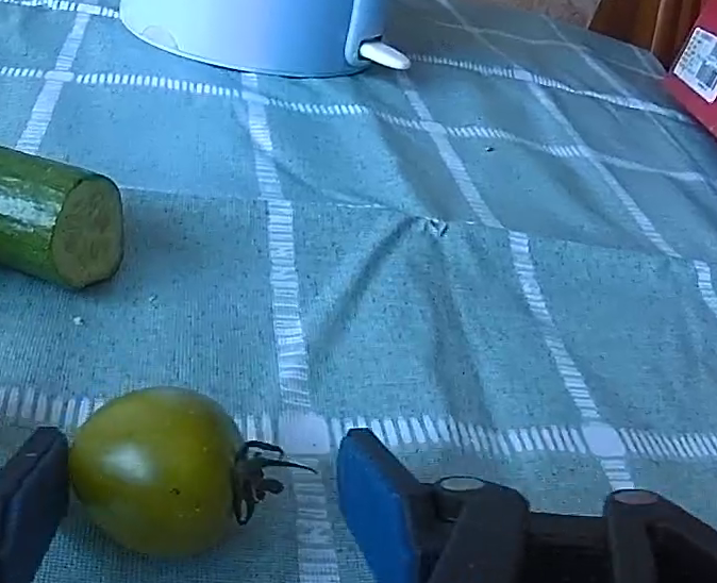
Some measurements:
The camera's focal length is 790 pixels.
I need the actual distance from point (448, 252) to point (451, 162), not the on-screen one. Answer in millimeters.
93

Tell me the distance from the camera to point (521, 468). Answer in millimeters.
204

camera to point (446, 377) distance pls
Answer in millimeters.
224

